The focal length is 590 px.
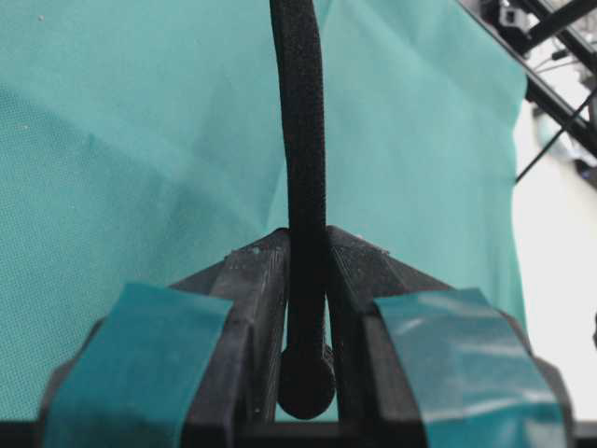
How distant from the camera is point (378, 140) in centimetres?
53.3

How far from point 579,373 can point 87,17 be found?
540 millimetres

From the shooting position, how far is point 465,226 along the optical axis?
55.7 cm

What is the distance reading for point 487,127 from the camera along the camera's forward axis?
66.3 centimetres

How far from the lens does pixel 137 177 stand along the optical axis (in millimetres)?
361

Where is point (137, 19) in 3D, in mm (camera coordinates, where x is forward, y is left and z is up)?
(417, 107, 141)

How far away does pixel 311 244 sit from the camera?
0.500 feet

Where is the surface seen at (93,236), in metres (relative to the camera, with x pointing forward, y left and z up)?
(0.327, 0.108, -0.009)

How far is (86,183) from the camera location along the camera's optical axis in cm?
33.8

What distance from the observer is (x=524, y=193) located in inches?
26.20

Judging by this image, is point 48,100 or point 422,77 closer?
point 48,100

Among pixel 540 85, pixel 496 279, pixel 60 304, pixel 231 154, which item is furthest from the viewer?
pixel 540 85

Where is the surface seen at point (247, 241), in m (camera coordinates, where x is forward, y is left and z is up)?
(0.394, 0.028, -0.014)

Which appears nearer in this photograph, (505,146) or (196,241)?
(196,241)

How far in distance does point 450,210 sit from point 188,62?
27.6 centimetres

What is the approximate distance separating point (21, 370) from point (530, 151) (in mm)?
631

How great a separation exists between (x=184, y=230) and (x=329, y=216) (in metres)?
0.13

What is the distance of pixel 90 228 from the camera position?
1.076ft

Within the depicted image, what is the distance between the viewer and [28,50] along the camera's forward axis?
1.146ft

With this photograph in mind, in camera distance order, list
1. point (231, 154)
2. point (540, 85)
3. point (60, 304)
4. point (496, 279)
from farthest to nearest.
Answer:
point (540, 85) → point (496, 279) → point (231, 154) → point (60, 304)

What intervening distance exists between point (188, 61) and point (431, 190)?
25.2 centimetres

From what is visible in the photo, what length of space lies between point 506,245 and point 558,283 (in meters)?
0.09

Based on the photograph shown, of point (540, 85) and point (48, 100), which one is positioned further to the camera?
point (540, 85)
